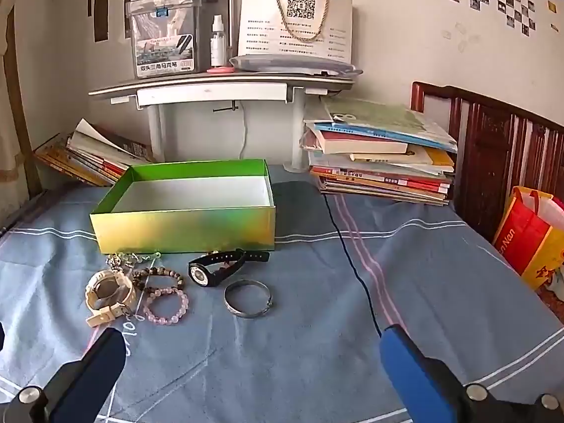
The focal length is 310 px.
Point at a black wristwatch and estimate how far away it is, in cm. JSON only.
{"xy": [207, 278], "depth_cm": 37.5}
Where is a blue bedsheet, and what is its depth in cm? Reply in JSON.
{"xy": [281, 402], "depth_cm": 25.6}
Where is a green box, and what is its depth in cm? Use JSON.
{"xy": [135, 213], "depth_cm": 40.8}
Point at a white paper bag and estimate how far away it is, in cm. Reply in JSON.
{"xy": [262, 29], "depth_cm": 51.7}
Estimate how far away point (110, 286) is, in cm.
36.1
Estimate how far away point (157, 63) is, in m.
0.522
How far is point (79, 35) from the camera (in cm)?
57.5
